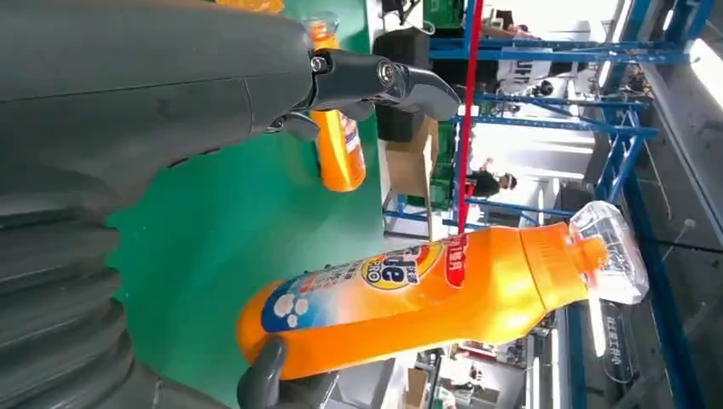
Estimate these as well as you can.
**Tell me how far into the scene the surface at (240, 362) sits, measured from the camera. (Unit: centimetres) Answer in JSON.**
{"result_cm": 52.0}

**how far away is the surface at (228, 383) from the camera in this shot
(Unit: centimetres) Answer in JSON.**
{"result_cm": 49.8}

